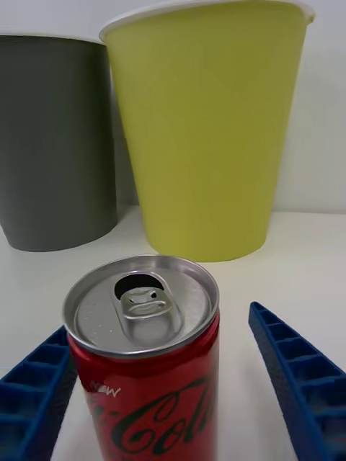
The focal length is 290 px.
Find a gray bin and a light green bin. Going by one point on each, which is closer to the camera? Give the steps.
Gray bin: pixel (54, 137), depth: about 30.0 cm
Light green bin: pixel (205, 130), depth: about 24.4 cm
Comparison: 24.4 < 30.0
Closer to the camera: light green bin
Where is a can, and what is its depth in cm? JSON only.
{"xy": [143, 353], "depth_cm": 7.6}
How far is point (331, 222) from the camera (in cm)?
38.7
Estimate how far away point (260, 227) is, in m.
0.32
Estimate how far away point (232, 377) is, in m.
0.18
